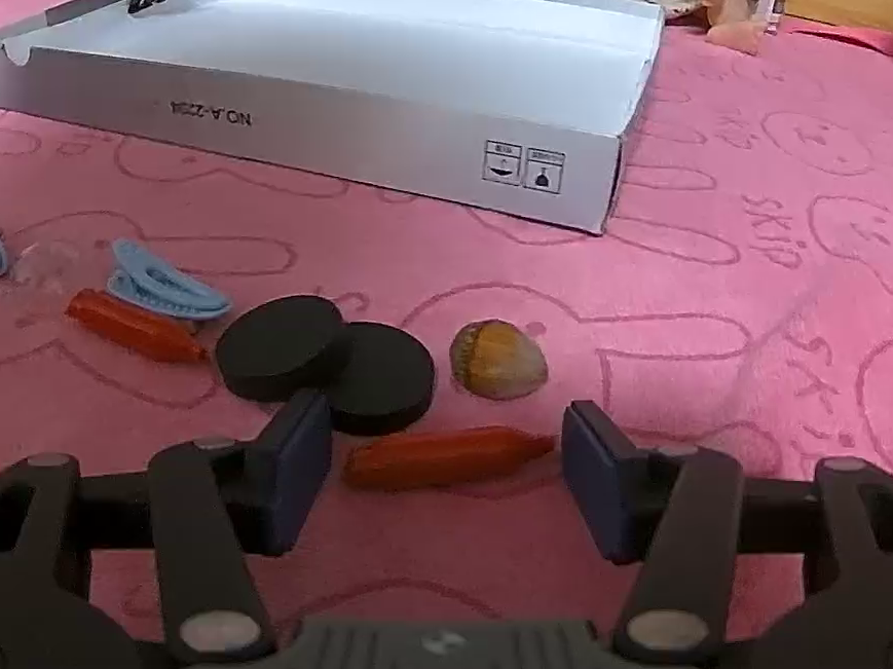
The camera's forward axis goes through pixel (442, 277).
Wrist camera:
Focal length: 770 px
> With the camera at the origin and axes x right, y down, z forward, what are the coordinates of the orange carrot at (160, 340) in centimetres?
-7.1, 2.9, 18.2
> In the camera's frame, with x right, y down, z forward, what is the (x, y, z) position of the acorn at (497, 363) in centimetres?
1.2, 3.2, 17.9
